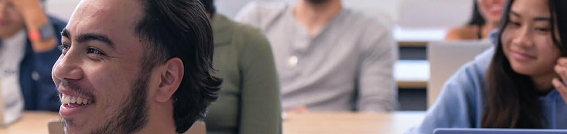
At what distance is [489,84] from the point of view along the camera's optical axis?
2.36m

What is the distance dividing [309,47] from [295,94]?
0.60 ft

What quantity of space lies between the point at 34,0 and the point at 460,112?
5.33 feet

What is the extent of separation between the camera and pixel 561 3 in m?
2.28

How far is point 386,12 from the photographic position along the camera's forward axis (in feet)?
15.2

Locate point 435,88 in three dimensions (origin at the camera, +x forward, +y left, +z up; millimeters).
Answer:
(2937, -453, -65)

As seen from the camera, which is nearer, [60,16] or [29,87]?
[29,87]

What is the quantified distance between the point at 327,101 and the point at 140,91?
7.03ft

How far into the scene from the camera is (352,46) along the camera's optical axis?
3.58 metres

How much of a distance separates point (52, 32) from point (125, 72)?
1.94 metres

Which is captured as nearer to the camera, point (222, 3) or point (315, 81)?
point (315, 81)

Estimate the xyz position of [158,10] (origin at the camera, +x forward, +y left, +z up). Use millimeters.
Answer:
(1476, 187, 85)

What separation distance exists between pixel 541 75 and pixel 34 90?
172 centimetres

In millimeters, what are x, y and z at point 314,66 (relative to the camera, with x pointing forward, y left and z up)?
(3609, -112, 2)

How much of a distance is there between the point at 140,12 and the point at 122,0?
0.04m

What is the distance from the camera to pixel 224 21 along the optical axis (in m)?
2.29

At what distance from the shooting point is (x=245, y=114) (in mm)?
2199

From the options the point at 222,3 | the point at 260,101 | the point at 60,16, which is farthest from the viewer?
the point at 222,3

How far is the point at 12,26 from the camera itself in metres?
3.39

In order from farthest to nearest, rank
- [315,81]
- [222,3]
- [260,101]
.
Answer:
[222,3], [315,81], [260,101]

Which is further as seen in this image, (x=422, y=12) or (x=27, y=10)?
(x=422, y=12)

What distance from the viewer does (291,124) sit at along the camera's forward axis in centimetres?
297

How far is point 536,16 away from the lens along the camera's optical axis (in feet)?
7.51
